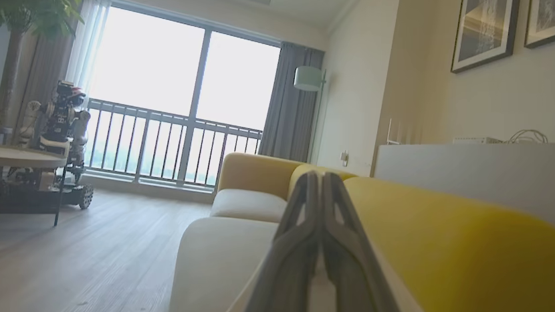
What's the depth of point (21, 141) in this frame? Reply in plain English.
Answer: Approximately 2.26 m.
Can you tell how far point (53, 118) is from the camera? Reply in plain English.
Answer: Around 2.32 m.
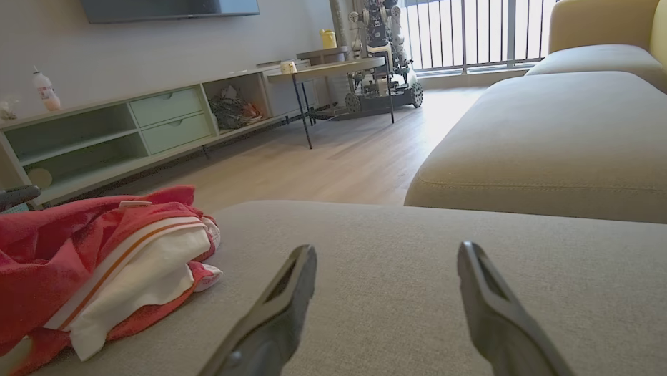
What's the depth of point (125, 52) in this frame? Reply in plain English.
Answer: Approximately 2.08 m.
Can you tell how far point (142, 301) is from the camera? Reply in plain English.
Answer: Around 0.31 m.
